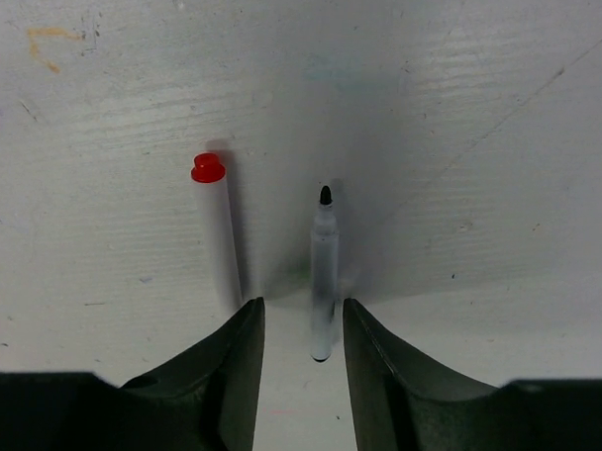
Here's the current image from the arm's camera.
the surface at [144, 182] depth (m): 0.124
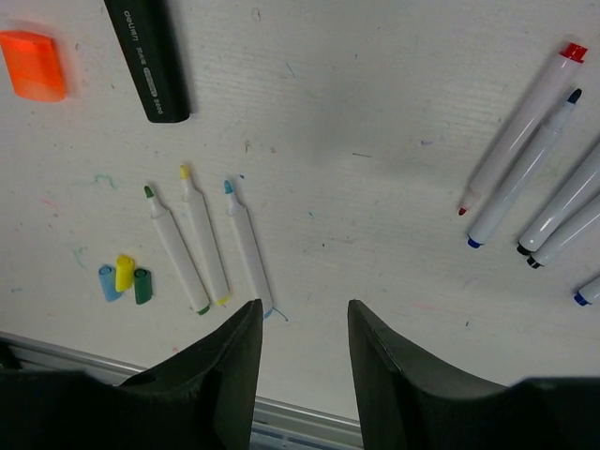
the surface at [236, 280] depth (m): 0.270
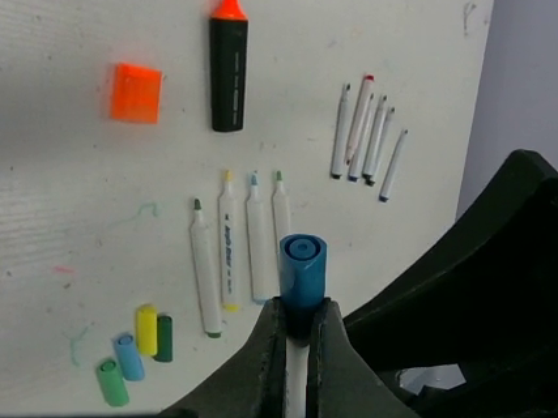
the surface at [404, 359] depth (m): 0.198
